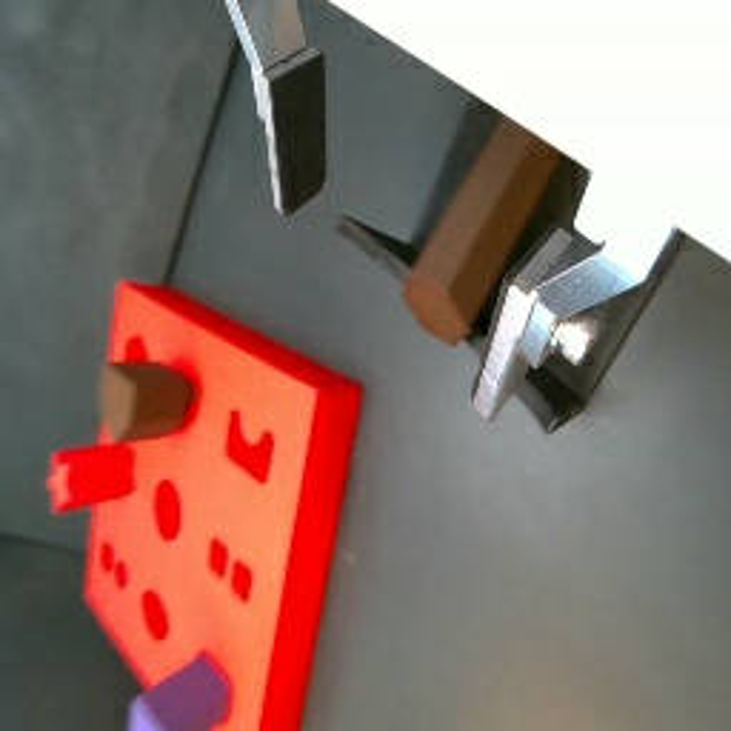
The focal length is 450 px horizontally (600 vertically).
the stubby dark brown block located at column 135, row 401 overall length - 6 cm
